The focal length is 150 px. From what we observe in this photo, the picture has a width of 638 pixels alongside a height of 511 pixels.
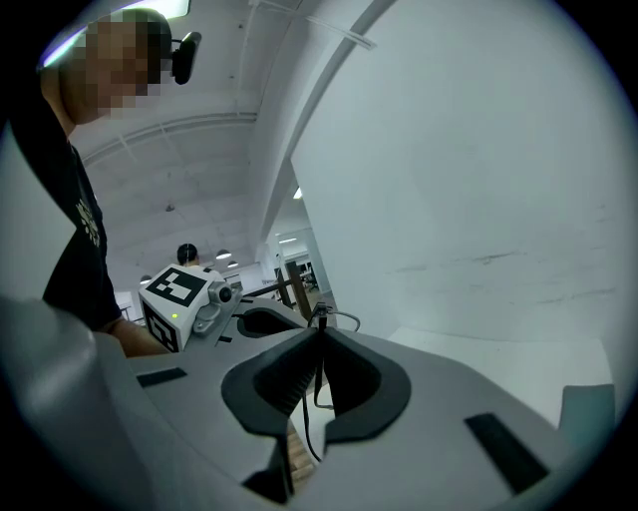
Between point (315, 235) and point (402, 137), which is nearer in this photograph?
point (402, 137)

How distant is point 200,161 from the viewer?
2170 mm

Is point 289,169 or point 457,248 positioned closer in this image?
point 457,248

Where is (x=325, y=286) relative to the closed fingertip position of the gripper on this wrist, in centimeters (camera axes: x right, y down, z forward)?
(16.5, 108.4, 488.2)

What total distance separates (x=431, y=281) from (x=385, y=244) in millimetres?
250

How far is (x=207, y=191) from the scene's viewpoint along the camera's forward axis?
3.112m

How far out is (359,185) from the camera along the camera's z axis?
2.216 ft

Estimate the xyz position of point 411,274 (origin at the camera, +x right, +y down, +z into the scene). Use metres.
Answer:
(0.371, 0.089, 0.559)

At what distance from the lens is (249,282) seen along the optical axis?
483.4 centimetres

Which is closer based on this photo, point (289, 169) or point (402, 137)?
point (402, 137)

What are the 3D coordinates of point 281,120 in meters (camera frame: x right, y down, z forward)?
(-0.364, -1.236, 1.102)

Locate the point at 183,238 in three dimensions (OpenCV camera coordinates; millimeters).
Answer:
(-4649, -518, 4047)

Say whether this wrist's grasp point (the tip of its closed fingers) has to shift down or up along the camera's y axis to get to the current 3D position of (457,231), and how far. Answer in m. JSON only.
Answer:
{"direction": "up", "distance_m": 0.122}

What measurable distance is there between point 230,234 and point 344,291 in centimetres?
517.9

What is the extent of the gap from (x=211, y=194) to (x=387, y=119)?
434.8 cm

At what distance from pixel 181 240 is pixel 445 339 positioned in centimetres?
638.6

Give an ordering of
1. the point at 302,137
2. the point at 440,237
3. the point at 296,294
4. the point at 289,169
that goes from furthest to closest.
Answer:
the point at 296,294 → the point at 289,169 → the point at 302,137 → the point at 440,237

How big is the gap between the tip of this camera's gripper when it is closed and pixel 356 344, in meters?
0.038

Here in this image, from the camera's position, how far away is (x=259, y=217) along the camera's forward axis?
295.7 centimetres

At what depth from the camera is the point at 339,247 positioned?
3.138 feet

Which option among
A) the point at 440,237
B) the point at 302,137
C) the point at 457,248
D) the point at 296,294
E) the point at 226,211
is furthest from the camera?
the point at 226,211

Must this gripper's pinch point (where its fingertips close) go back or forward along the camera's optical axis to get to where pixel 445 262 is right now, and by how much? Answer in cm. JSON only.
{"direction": "forward", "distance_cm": 32.0}

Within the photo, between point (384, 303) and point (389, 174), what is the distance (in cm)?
61.8

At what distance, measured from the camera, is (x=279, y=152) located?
1255 millimetres

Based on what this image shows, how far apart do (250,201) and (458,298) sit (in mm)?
4077

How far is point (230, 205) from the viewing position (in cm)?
410.6

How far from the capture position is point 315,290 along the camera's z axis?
5417 millimetres
